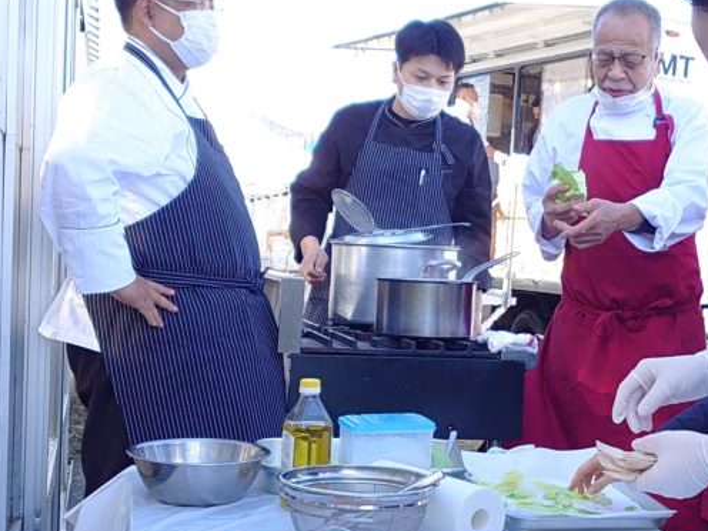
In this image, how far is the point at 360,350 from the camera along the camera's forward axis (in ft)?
10.1

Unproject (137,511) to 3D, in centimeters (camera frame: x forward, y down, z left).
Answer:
(204, 44, 39)

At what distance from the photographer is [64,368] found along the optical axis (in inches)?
280

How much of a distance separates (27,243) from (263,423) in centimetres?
177

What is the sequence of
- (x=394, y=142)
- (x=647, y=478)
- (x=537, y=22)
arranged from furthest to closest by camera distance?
(x=537, y=22) > (x=394, y=142) > (x=647, y=478)

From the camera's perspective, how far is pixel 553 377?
11.5 feet

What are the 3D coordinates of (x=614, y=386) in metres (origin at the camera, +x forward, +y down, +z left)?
(3.32, 0.36, -0.77)

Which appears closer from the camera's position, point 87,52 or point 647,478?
point 647,478

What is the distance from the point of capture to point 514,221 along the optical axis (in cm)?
1007

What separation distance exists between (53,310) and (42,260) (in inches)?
64.3

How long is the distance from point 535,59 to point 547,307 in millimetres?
2203

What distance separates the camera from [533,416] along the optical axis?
354cm

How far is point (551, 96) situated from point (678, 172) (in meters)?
6.59

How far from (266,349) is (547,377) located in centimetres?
101

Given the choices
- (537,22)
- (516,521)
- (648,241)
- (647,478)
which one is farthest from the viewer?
(537,22)

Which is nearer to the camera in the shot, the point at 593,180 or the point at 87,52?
the point at 593,180

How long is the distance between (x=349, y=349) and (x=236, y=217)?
48 cm

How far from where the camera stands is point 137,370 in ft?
9.36

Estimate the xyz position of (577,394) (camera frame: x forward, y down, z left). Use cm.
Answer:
(341, 39, -68)

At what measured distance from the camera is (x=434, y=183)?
161 inches

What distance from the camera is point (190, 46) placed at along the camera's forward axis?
3.08 m

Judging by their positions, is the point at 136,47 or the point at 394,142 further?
the point at 394,142

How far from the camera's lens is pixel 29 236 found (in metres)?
4.35
